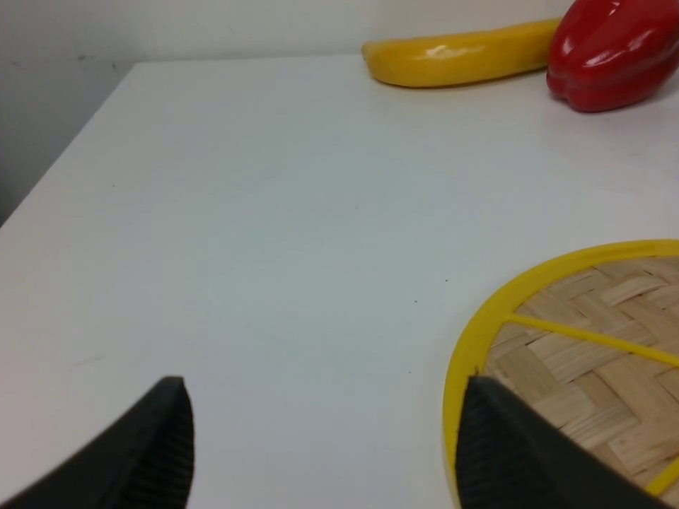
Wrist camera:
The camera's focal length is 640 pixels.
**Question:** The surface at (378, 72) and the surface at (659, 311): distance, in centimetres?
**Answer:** Approx. 29.8 centimetres

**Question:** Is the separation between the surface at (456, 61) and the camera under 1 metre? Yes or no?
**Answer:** Yes

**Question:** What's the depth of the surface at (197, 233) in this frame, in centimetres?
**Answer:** Approx. 37.6 centimetres

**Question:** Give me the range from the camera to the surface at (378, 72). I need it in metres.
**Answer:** Approx. 0.504 metres

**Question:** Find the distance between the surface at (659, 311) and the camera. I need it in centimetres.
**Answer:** Approx. 28.1 centimetres

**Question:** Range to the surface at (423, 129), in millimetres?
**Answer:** Approx. 448 millimetres

